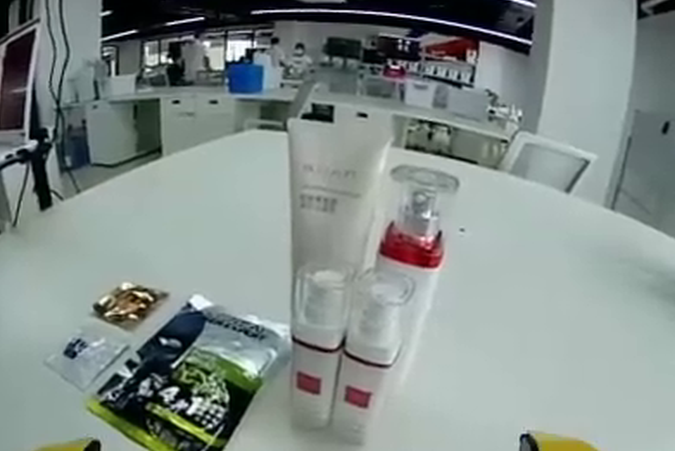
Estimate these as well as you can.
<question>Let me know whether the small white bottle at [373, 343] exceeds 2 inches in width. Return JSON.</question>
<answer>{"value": false}</answer>
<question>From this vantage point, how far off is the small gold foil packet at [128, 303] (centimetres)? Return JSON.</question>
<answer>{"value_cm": 34.9}</answer>
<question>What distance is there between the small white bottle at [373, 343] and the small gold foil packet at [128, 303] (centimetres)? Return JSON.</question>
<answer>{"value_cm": 27.9}</answer>
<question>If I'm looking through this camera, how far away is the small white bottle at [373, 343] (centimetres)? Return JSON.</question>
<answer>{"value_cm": 18.2}</answer>
